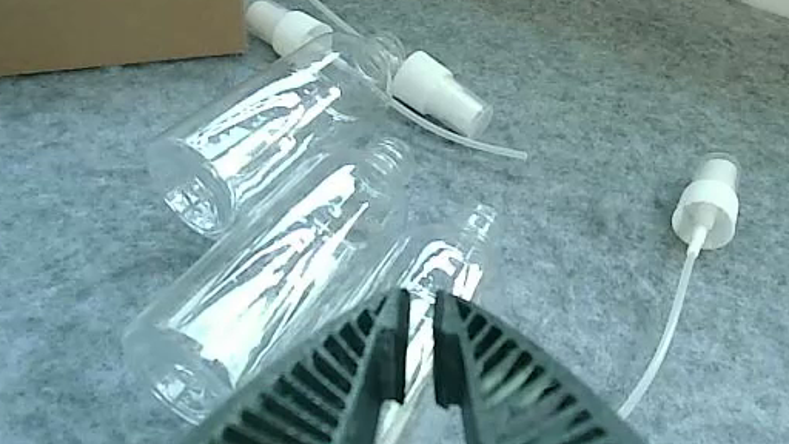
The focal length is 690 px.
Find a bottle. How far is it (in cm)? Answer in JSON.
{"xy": [255, 293], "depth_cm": 19.8}
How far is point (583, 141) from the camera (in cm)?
30.5
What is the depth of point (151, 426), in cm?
19.1
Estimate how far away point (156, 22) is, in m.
0.277
